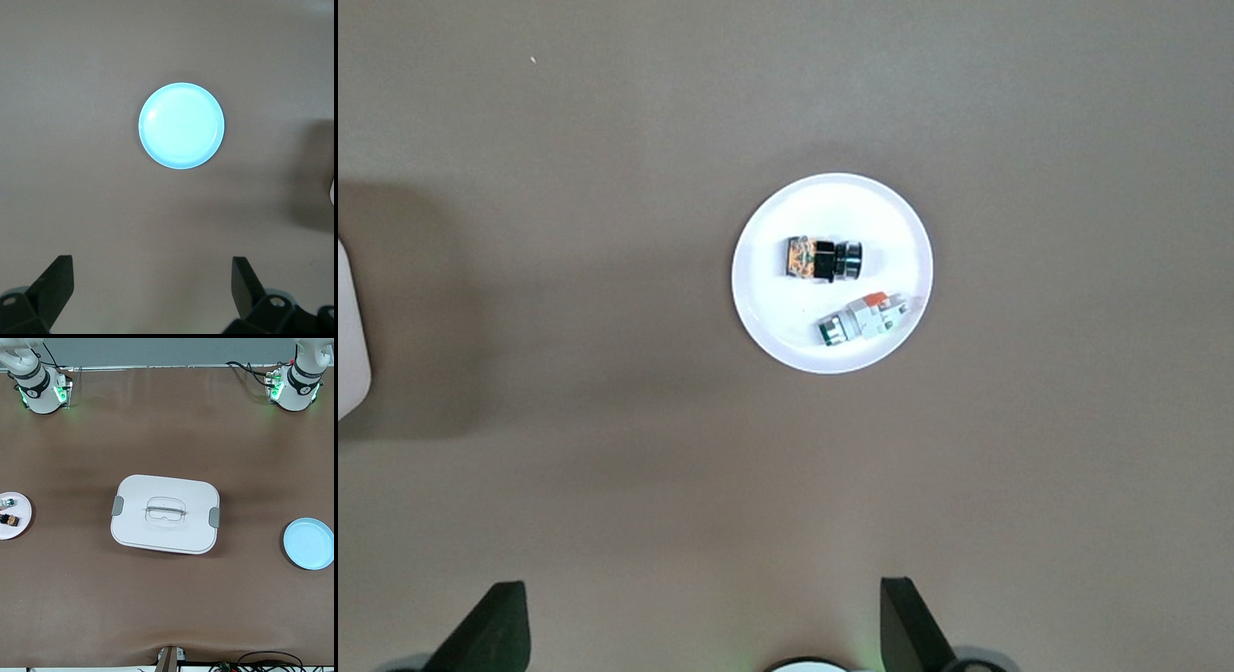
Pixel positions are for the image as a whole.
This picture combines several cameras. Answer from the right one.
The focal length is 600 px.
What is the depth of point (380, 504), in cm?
64.6
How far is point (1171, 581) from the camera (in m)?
0.670
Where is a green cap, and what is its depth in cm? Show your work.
Position in the image: (863, 320)
Endpoints: (824, 337), (908, 300)
Apparent span = sqrt((908 - 824)^2 + (337 - 300)^2) = 92 px
Physical span: about 8.6 cm
Depth = focal length * physical span / apparent span = 600 * 8.6 / 92 = 56.1 cm
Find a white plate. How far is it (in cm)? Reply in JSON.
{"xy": [761, 302], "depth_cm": 56.7}
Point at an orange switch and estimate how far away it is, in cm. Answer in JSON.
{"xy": [820, 260], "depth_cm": 52.9}
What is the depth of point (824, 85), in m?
0.513
